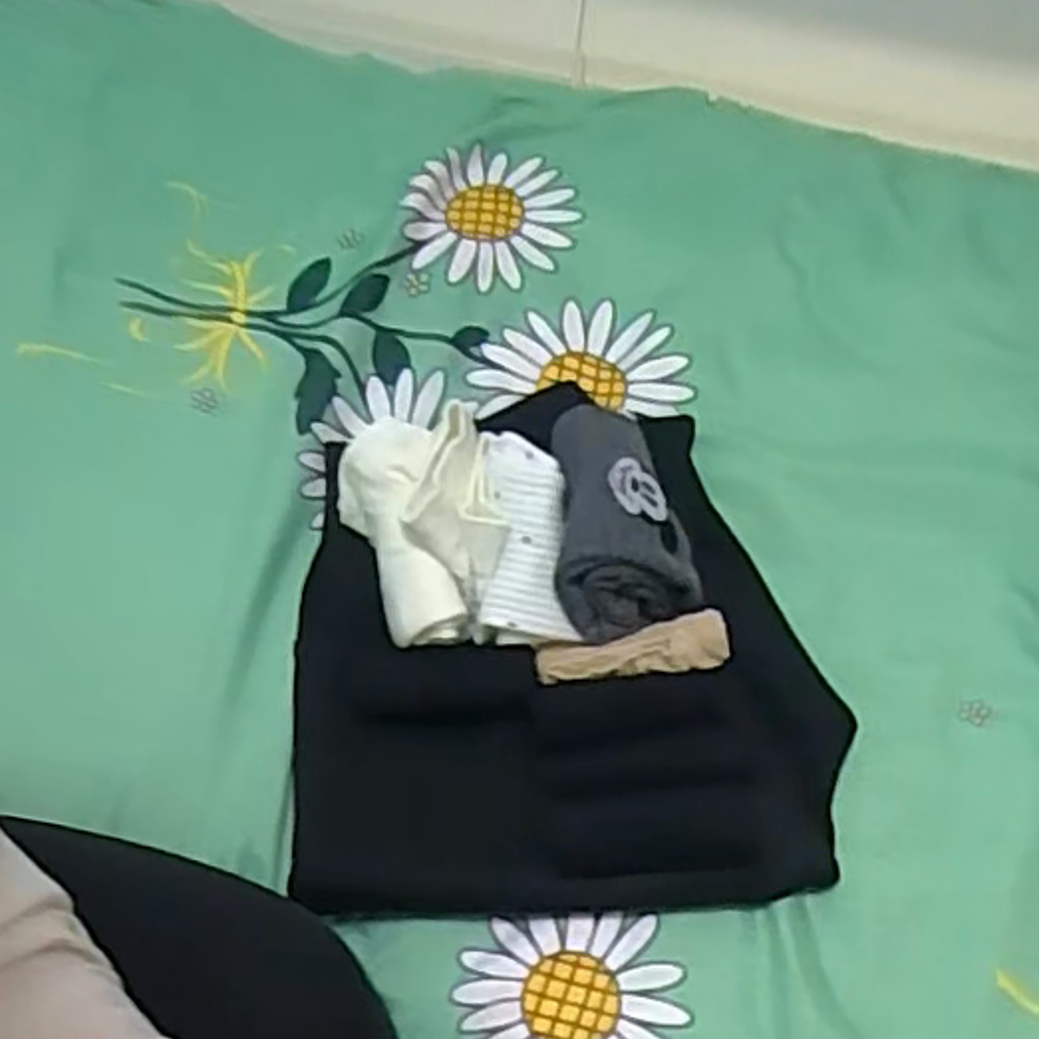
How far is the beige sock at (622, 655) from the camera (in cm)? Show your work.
Edges: (537, 678), (728, 636)
Actual span ≈ 8.0 cm
Span in pixels = √((728 − 537)² + (678 − 636)²) = 196 px
Focal length ≈ 1130 px
Depth = focal length × actual span / span in pixels = 1130 × 8.0 / 196 = 46.1 cm
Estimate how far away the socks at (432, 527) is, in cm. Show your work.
Edges: (451, 406), (451, 643)
Actual span ≈ 10.0 cm
Span in pixels = 643 − 406 = 237 px
Depth = focal length × actual span / span in pixels = 1130 × 10.0 / 237 = 47.7 cm
